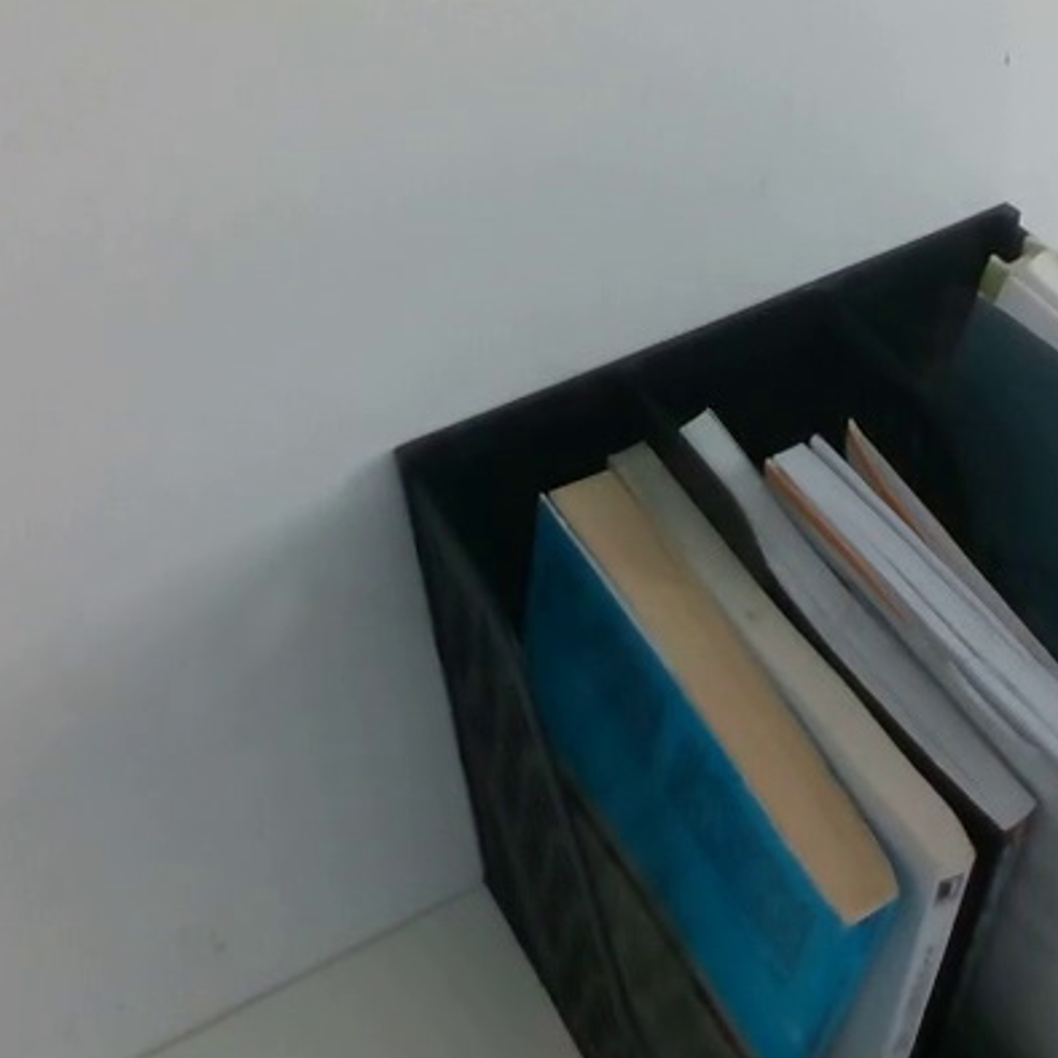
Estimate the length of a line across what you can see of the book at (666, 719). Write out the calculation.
Real span ≈ 18.1 cm
Edge pixels: (537, 517), (849, 1005)
Span in the image = sqrt((849 - 537)^2 + (1005 - 517)^2) = 579 px
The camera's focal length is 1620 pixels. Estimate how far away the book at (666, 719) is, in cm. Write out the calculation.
Distance from the camera = focal length * real span / span in the image = 1620 * 18.1 / 579 = 50.6 cm
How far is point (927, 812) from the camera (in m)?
0.446
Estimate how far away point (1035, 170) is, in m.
0.582
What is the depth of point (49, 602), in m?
0.475
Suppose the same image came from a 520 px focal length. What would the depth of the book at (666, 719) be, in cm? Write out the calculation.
Distance from the camera = focal length * real span / span in the image = 520 * 18.1 / 579 = 16.3 cm
